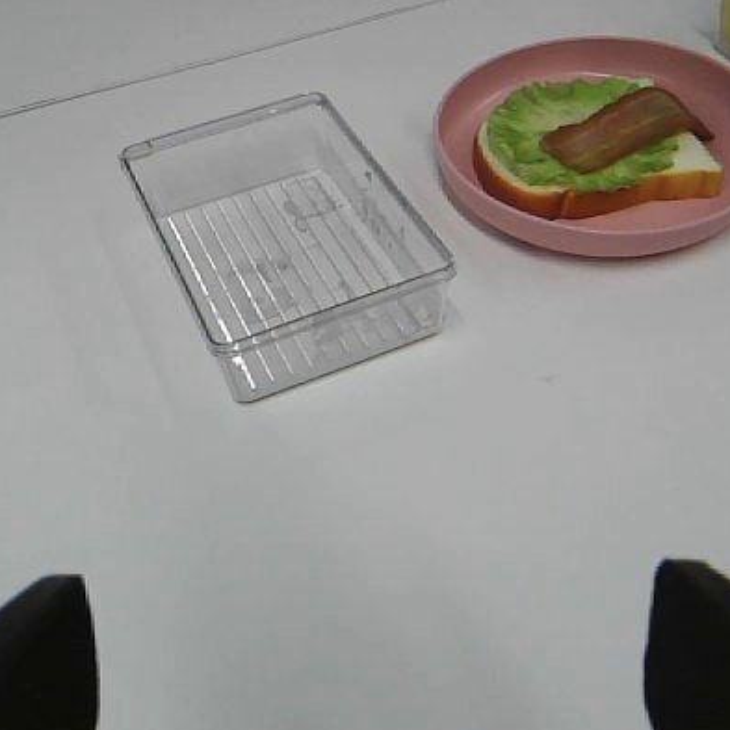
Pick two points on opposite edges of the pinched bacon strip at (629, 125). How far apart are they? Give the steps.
True span ≈ 9.1 cm
Edges: (546, 148), (688, 110)
Span in pixels = √((688 − 546)² + (148 − 110)²) = 147 px
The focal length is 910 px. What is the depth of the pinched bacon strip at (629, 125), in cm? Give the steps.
Distance = focal length × true span / span in pixels = 910 × 9.1 / 147 = 56.3 cm
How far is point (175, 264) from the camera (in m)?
0.494
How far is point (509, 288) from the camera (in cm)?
52.4
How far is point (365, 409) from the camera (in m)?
0.469
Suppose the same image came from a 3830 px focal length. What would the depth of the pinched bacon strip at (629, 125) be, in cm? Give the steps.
Distance = focal length × true span / span in pixels = 3830 × 9.1 / 147 = 237.1 cm
